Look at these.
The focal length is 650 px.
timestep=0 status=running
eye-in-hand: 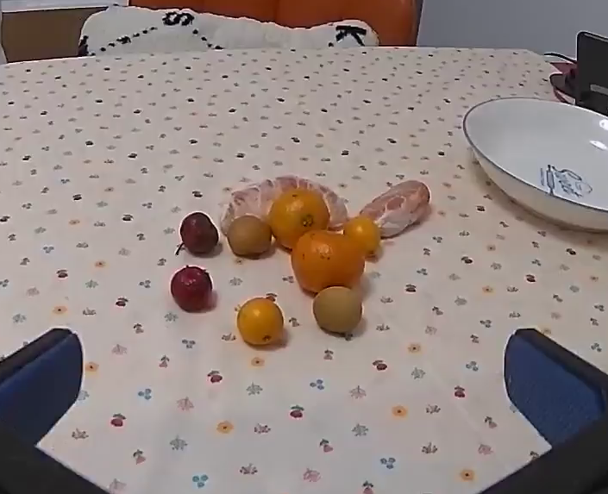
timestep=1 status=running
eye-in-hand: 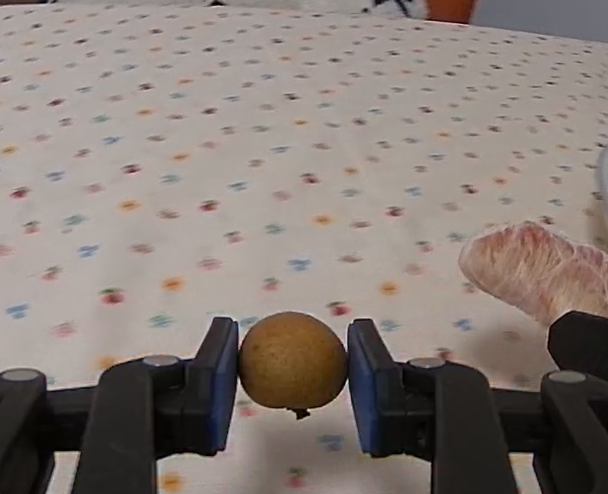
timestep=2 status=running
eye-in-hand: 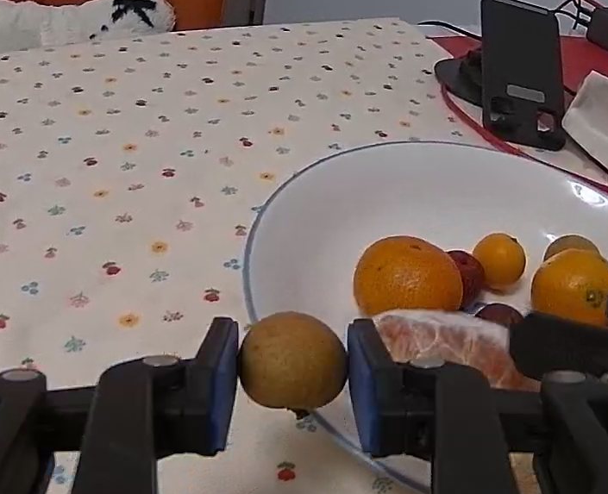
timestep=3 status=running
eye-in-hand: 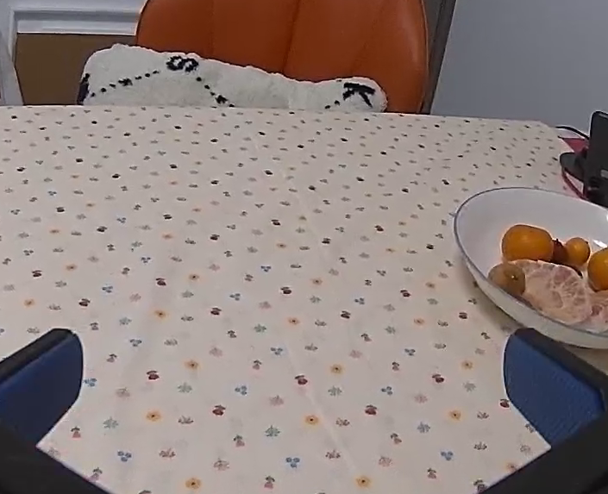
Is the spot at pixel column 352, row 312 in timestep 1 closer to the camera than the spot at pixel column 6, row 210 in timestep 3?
yes
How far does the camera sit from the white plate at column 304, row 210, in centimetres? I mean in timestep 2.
~27.0 cm
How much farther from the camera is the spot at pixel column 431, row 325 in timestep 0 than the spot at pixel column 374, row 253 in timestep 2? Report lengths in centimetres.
13.5 cm
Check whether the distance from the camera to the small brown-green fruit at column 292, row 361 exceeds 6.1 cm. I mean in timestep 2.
yes
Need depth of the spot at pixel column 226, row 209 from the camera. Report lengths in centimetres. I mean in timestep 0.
~45.8 cm
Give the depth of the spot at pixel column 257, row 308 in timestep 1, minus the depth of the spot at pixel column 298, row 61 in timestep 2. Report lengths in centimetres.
-21.2 cm
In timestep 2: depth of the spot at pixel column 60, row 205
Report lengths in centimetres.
~29.9 cm
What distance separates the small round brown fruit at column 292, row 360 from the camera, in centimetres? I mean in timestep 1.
~14.4 cm
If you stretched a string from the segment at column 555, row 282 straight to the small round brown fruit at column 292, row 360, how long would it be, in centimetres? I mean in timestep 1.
~9.8 cm
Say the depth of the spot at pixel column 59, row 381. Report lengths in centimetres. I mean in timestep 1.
~20.7 cm
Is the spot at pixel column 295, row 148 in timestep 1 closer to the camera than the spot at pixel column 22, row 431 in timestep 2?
no
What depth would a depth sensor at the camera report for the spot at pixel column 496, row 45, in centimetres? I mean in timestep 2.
~42.4 cm
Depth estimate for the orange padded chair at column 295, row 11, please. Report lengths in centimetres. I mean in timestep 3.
~101.2 cm
